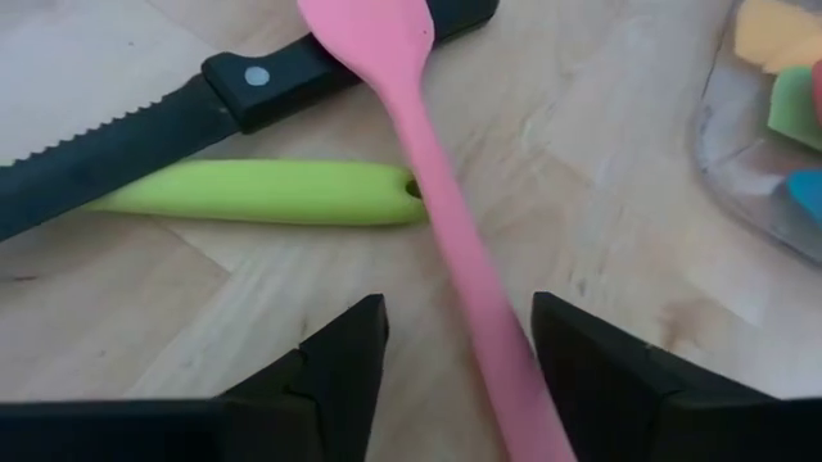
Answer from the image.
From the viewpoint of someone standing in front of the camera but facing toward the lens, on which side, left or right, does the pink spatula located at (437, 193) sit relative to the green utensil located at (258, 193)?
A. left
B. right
A
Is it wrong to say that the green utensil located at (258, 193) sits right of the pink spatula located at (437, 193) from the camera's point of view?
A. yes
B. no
A
